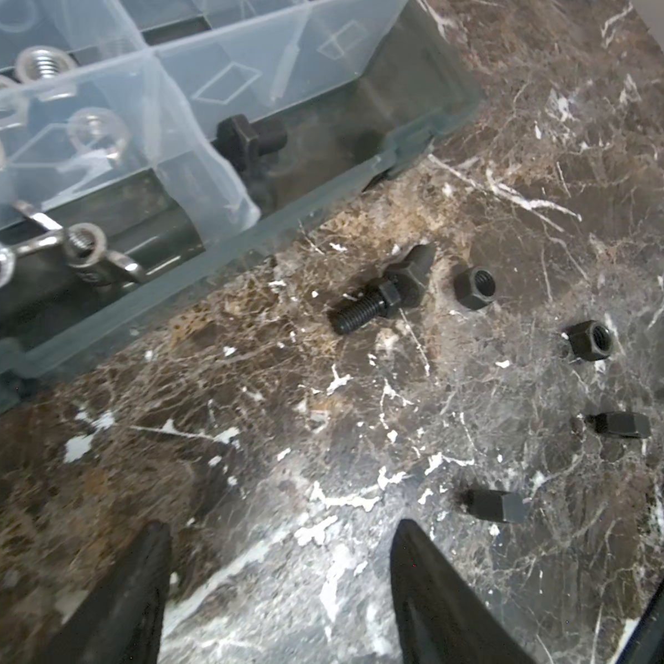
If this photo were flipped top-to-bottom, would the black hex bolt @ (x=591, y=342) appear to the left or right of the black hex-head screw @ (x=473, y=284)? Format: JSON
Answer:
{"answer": "right"}
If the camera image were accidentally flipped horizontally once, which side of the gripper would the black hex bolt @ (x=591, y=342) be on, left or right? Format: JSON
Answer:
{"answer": "left"}
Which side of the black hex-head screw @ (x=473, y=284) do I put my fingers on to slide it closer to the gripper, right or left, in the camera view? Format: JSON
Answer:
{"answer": "right"}
